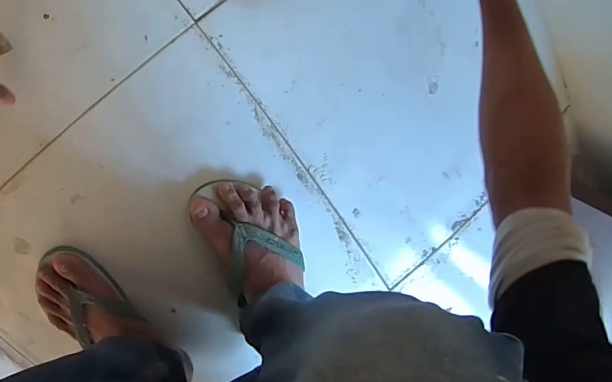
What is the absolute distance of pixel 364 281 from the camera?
2.165ft

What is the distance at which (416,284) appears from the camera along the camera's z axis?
2.328ft

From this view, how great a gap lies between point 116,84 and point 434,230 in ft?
1.700

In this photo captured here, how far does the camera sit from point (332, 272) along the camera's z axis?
63.2 cm

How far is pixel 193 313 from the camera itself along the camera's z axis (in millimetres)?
573

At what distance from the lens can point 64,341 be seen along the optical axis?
0.536m

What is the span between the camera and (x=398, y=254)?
668 millimetres

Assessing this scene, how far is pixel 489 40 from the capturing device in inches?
15.66

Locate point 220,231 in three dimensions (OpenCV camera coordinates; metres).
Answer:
(-0.099, 0.049, 0.499)

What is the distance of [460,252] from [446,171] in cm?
16.5

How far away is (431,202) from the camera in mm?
656

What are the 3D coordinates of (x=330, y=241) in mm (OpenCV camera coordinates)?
(35, 72, 608)

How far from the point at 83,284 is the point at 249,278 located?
20.5 cm

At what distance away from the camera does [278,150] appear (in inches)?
20.89

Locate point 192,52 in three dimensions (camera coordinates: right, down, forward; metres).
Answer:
(-0.124, -0.156, 0.455)
